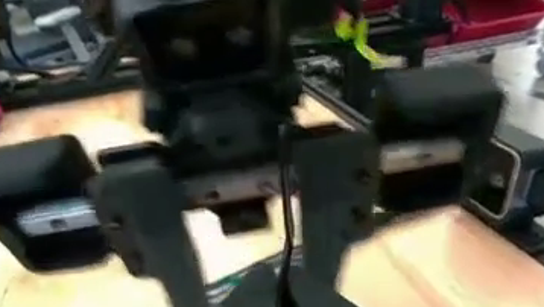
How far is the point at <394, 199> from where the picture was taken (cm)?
19.6
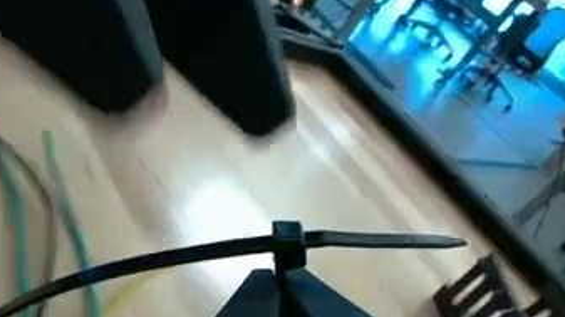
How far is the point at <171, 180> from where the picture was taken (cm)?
27.5
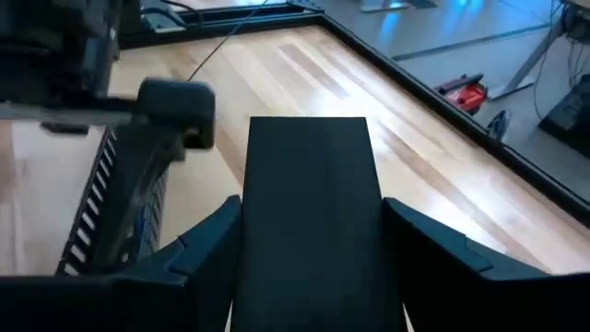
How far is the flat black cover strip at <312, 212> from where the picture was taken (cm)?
9.6
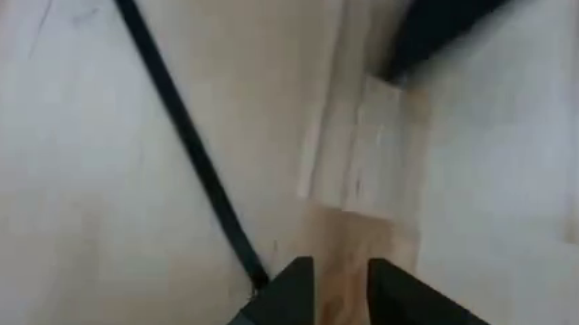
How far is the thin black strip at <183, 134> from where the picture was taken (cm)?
11.8
